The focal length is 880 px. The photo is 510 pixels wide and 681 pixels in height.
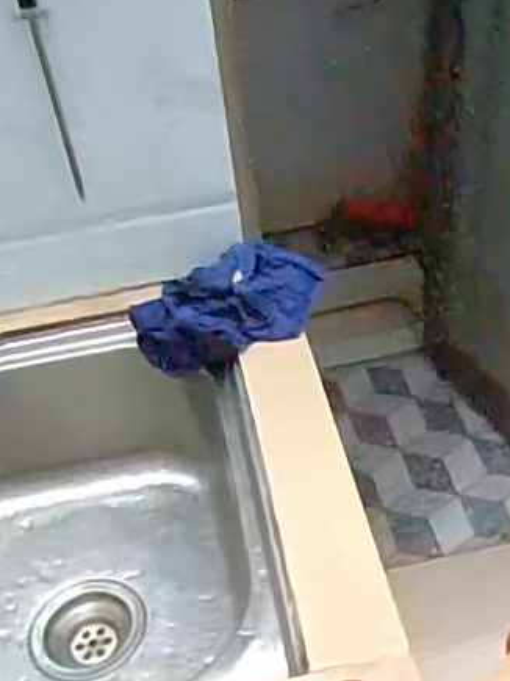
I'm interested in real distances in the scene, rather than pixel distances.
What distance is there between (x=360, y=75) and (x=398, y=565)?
3.209 feet

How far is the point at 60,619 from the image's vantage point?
2.785ft

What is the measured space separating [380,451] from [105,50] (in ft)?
3.80

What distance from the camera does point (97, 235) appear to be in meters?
0.89

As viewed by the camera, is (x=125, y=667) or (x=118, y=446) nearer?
(x=125, y=667)

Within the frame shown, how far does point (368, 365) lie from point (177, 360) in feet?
3.83

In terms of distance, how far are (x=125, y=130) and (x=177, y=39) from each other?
9.7 centimetres

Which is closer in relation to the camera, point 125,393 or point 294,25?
point 294,25

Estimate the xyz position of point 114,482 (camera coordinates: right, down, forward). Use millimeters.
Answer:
(-149, 152, 935)

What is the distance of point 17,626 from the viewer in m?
0.84

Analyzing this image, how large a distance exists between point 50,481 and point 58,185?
1.009ft

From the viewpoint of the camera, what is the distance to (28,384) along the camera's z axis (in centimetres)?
88.2

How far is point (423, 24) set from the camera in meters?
0.78

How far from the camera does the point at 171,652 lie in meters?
0.79

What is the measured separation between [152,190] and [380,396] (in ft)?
3.67

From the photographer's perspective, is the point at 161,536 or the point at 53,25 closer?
the point at 53,25

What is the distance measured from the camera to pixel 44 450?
922 millimetres

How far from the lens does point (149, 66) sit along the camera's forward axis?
32.48 inches

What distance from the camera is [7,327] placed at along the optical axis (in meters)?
0.89

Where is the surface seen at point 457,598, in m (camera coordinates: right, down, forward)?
(0.361, 0.460, 1.533)

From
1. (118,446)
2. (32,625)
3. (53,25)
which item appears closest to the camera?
(53,25)

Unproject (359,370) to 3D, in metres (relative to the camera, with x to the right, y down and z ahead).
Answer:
(0.233, 0.067, 1.955)

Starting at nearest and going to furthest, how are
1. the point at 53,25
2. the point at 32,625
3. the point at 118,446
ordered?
the point at 53,25
the point at 32,625
the point at 118,446
